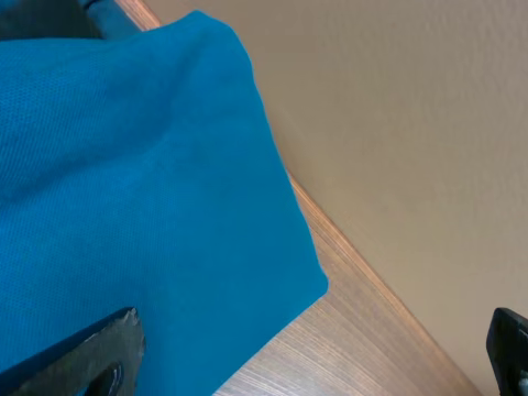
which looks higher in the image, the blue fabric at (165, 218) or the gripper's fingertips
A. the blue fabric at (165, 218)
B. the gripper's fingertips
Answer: A
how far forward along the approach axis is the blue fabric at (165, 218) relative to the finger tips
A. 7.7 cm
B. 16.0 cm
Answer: A
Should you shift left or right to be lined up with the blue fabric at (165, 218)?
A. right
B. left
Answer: B
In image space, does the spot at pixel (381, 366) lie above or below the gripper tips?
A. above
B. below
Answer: B
